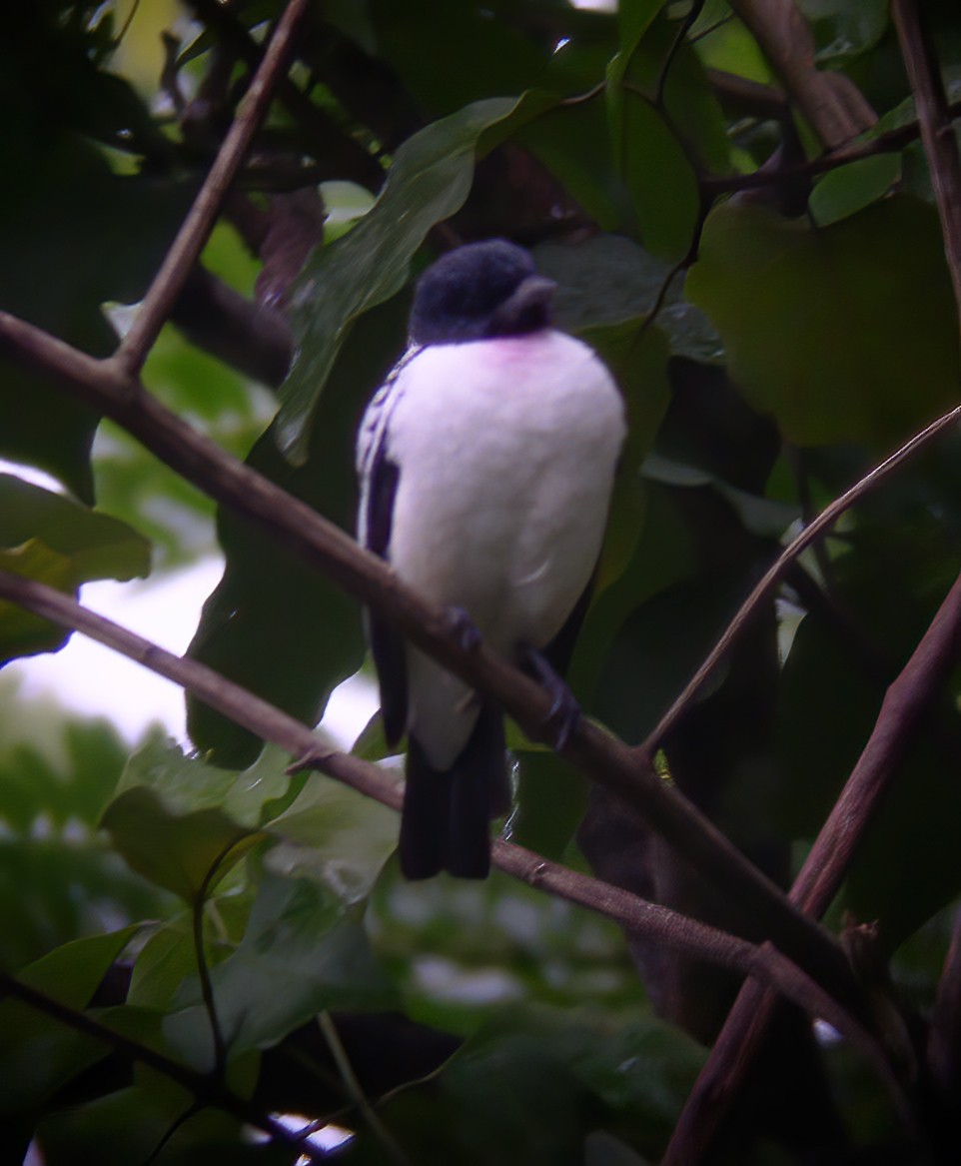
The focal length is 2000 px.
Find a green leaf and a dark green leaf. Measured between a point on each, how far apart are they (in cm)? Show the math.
Green leaf: pixel (278, 584), depth ≈ 52.1 cm
Dark green leaf: pixel (378, 256), depth ≈ 50.3 cm
Gap across the image ≈ 8.7 cm
Depth gap = 52.1 - 50.3 = 1.8 cm
Total distance = √(gap across the image² + depth gap²) = √(8.7² + 1.8²) = 8.9 cm
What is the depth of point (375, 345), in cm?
55.6
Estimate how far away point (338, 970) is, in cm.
47.7
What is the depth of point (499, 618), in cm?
55.1
